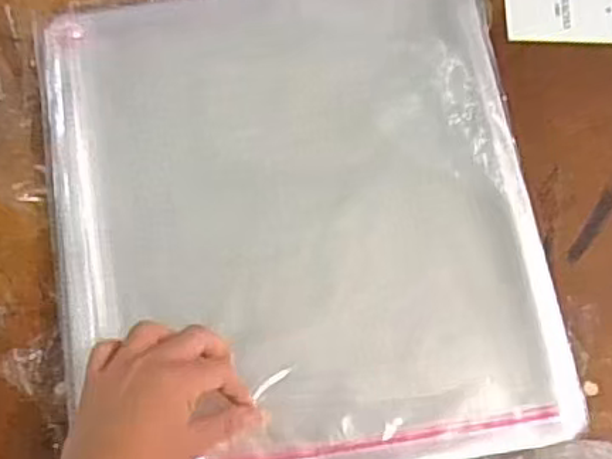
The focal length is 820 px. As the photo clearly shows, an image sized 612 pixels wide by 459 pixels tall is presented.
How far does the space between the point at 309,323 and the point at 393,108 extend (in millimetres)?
163

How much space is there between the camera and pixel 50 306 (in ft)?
1.869

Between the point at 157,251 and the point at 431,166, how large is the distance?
7.91 inches

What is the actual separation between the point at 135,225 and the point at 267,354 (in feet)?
0.429

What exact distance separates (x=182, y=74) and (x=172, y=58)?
14 mm

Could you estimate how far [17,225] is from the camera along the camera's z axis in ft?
1.931

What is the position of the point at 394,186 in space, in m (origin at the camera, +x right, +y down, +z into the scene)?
(0.062, -0.030, 0.578)

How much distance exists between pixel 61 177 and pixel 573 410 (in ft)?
1.272

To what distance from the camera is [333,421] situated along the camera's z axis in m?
0.536

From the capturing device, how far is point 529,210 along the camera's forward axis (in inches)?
22.85

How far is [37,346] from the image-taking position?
1.818 feet

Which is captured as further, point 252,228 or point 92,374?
point 252,228

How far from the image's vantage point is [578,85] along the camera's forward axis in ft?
2.121

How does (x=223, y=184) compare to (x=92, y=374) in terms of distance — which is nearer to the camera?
(x=92, y=374)

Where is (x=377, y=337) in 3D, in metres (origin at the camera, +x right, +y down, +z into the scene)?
(0.049, 0.074, 0.556)

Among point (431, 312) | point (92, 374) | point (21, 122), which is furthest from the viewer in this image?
point (21, 122)

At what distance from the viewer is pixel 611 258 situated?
59.7 centimetres

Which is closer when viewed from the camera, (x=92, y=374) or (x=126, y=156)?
(x=92, y=374)

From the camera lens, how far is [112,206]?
578 millimetres

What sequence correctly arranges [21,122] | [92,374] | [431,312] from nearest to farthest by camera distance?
[92,374], [431,312], [21,122]

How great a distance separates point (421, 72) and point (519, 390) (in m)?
0.227

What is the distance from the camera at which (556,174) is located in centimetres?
61.3

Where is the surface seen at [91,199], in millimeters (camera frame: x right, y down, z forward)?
(-153, -22, 578)
